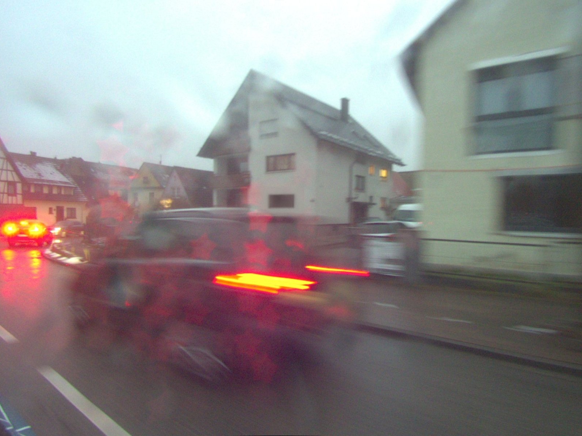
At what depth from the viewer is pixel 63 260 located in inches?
548

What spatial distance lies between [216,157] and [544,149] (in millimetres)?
26984

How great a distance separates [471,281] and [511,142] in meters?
3.42

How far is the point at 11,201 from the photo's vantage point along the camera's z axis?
3409 cm

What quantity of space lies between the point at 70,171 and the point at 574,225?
64.7 meters

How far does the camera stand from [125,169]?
6555 cm

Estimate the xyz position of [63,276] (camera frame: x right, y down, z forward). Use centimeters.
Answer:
(-647, 161, 1012)

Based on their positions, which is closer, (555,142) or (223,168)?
(555,142)

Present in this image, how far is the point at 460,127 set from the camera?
938cm

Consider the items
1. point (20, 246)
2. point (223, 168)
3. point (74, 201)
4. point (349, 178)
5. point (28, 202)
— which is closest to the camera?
point (20, 246)

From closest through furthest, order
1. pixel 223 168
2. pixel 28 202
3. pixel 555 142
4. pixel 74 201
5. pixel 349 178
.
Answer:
1. pixel 555 142
2. pixel 349 178
3. pixel 223 168
4. pixel 28 202
5. pixel 74 201

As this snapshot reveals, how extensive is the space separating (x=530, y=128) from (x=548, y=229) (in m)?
2.31

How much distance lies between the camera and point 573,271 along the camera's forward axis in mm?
8172

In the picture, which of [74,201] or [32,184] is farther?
[74,201]

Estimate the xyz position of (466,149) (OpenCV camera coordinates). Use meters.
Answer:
(4.43, -1.70, 9.32)

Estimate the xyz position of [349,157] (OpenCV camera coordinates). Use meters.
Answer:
(4.72, -4.81, 29.56)

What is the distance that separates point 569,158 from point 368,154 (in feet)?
74.7

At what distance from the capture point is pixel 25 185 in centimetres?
4029

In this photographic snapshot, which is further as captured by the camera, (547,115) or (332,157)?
(332,157)

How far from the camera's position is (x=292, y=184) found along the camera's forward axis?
26.9m

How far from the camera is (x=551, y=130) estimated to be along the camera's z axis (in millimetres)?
8400

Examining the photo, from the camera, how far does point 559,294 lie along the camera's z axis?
6.68 metres

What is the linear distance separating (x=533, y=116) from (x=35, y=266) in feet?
51.0
